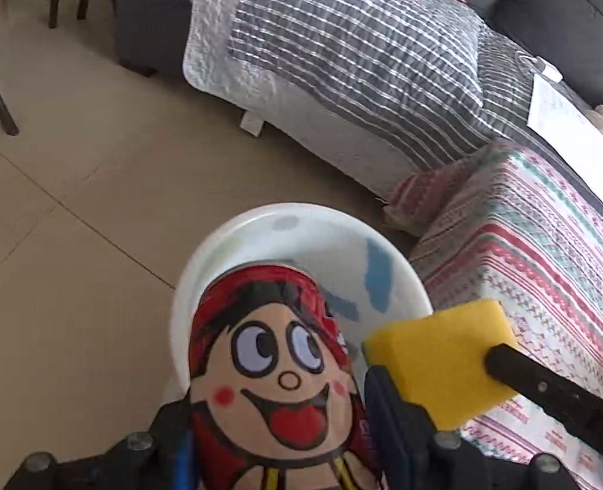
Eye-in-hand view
**what is distance between the red milk can at (278, 413) and the grey striped quilt at (354, 54)
(A) 113.3 cm
(B) 53.7 cm**
(B)

**camera to the grey striped quilt at (354, 54) distance pls
(A) 76.5 cm
(B) 49.0 cm**
(B)

**The red milk can at (278, 413) and pixel (53, 288): which is further from the camera?
(A) the red milk can at (278, 413)
(B) pixel (53, 288)**
(B)

**I'd like the distance from the camera to pixel (92, 430).
(A) 23.5 cm
(B) 14.7 cm
(C) 37.6 cm**
(C)

**Estimate the camera's range to pixel (142, 414).
(A) 41.2 cm
(B) 57.9 cm
(C) 29.4 cm**
(A)

**Camera distance of pixel (30, 229)?
(A) 49.2 cm
(B) 22.9 cm
(C) 105.6 cm
(D) 10.7 cm**
(A)

